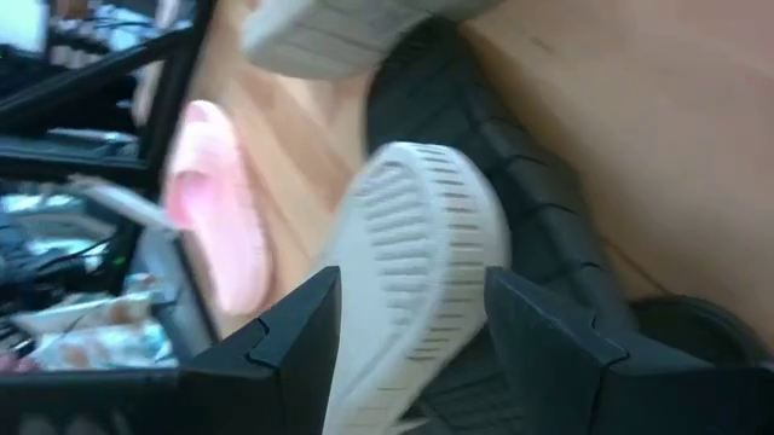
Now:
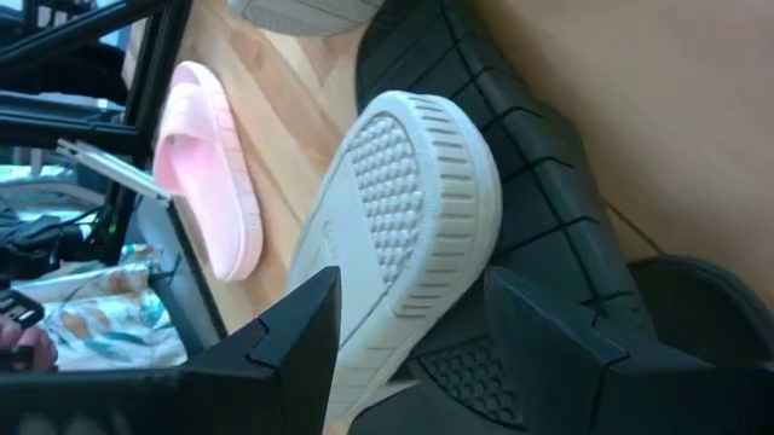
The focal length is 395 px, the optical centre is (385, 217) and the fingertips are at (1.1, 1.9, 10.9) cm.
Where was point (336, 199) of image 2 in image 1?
[345, 239]
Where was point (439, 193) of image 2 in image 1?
[448, 242]
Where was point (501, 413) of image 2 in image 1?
out of view
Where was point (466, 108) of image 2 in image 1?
[470, 155]
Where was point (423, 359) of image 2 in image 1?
[434, 400]
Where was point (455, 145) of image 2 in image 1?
[462, 195]
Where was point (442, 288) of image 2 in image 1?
[451, 332]
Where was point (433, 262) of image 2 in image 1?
[442, 308]
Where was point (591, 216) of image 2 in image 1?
[594, 262]
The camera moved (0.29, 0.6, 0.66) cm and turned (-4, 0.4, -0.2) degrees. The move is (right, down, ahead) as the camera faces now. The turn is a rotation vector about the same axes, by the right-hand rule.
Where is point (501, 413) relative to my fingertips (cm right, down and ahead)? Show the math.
Match in image 1: out of view, so can't triangulate
Depth ≈ 13.5 cm
Right of the camera = (x - centre x) · depth / focal length = (501 - 385) · 13.5 / 395 = 4.0 cm
Down from the camera = (y - centre y) · depth / focal length = (413 - 217) · 13.5 / 395 = 6.7 cm
Offset = (right, down, depth) - fingertips = (4.0, 6.7, 13.5) - (1.1, 1.9, 10.9) = (2.9, 4.8, 2.6) cm
Between the fingers? no
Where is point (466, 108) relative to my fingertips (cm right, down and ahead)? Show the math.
Match in image 1: (470, 155)
Lens distortion: small
Corrected for the turn = (470, 155) rotated by (4, -0.4, 0.2) degrees = (469, 127)
Shift in y = 127 - 108 = 19 px
Pixels from centre = 127 - 217 = -90 px
Depth = (focal length · move down - pixels from centre · move ahead) / shift = (395 · 0.6 - (-90) · 0.66) / 19 = (237 - (-59.4)) / 19 = 296.4 / 19 = 15.6 cm
Right of the camera = (x - centre x) · depth / focal length = (466 - 385) · 15.6 / 395 = 3.2 cm
Down from the camera = (y - centre y) · depth / focal length = (108 - 217) · 15.6 / 395 = -4.3 cm
Offset = (right, down, depth) - fingertips = (3.2, -4.3, 15.6) - (1.1, 1.9, 10.9) = (2.1, -6.2, 4.7) cm
Between the fingers? no
